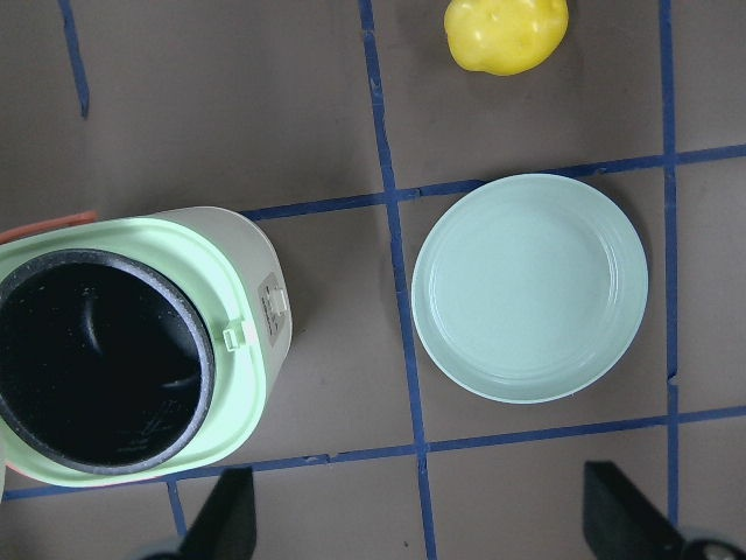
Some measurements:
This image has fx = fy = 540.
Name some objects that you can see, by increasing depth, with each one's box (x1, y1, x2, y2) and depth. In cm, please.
yellow bell pepper: [444, 0, 569, 76], 40.1 cm
white plate: [413, 174, 648, 402], 48.1 cm

